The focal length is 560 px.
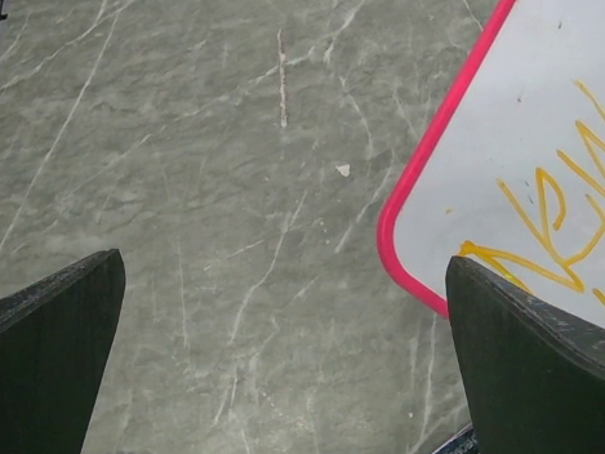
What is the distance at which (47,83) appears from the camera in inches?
20.62

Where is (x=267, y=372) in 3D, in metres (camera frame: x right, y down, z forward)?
(-0.025, 0.103, 0.402)

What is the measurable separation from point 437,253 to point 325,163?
0.219 metres

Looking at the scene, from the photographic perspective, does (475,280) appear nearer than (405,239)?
Yes

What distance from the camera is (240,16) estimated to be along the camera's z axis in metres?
0.521

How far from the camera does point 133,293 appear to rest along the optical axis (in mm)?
437

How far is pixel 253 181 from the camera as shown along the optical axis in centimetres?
45.7

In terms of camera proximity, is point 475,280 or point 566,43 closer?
point 475,280

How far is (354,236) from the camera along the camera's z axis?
0.428 meters

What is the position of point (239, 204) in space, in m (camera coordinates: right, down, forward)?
(-0.051, -0.019, 0.452)

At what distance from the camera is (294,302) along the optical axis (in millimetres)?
417

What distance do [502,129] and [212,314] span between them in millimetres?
253

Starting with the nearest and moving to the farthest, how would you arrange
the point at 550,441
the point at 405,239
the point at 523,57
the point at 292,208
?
the point at 550,441 < the point at 405,239 < the point at 523,57 < the point at 292,208

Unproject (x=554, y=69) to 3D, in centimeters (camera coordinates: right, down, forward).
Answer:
(12.9, -8.1, 27.9)

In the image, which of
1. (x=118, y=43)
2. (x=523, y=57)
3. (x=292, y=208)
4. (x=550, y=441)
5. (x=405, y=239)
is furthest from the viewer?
(x=118, y=43)

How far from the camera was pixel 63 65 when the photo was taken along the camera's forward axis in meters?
0.529

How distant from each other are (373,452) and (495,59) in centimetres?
25.9

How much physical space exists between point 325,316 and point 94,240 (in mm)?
201

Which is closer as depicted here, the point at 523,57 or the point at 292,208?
the point at 523,57

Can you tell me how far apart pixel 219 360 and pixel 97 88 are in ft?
0.922

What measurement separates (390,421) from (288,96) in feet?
0.900

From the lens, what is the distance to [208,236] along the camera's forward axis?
0.445 m

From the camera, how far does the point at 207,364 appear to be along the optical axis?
410 millimetres
